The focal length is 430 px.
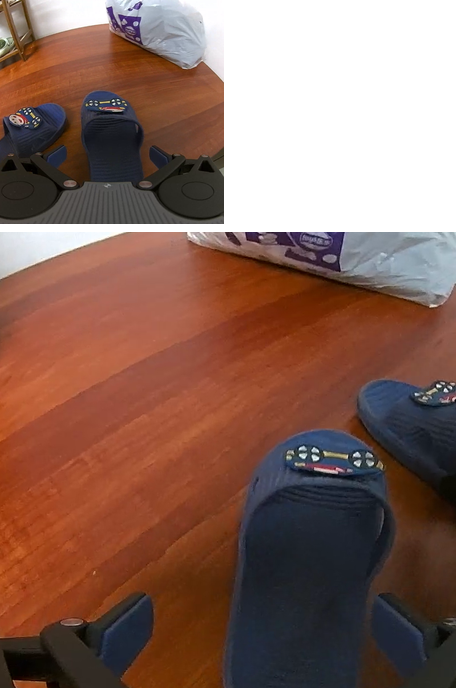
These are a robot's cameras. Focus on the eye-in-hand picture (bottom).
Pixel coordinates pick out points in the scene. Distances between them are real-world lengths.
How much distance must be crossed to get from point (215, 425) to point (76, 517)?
123 mm

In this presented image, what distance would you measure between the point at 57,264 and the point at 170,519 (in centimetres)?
48.7

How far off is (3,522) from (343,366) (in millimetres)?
315

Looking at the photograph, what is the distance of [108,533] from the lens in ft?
0.84

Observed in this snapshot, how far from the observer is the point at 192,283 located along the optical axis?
0.49 metres

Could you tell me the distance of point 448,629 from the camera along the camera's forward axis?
9.1cm

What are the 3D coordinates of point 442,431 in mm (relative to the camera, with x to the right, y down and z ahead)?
(144, -22, 265)

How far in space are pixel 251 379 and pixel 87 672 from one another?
1.026ft

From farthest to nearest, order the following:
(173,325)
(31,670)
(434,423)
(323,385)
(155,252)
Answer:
1. (155,252)
2. (173,325)
3. (323,385)
4. (434,423)
5. (31,670)

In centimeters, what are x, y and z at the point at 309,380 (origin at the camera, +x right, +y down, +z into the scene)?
(7.1, -7.1, 36.7)

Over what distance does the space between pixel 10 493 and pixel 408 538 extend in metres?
0.27

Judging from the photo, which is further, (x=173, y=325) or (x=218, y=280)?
(x=218, y=280)

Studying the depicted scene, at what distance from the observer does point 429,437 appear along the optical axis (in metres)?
0.27

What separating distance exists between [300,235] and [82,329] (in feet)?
0.86

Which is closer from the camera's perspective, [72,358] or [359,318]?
[72,358]

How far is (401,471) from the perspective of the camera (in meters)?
0.30

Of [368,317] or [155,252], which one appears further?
[155,252]

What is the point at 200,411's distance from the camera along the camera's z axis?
13.06 inches

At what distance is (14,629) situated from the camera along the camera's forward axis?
0.21 metres

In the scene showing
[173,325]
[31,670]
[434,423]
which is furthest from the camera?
[173,325]

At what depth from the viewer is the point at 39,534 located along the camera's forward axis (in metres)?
0.25

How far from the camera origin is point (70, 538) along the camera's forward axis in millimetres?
251

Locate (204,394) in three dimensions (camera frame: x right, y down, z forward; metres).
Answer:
(-0.020, -0.053, 0.346)
